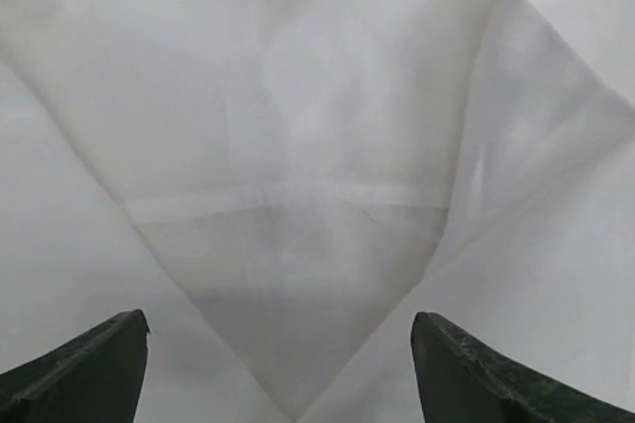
Question: How far does the hand have to reach forward to get level with the white cloth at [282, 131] in inches?
Answer: 2.9 inches.

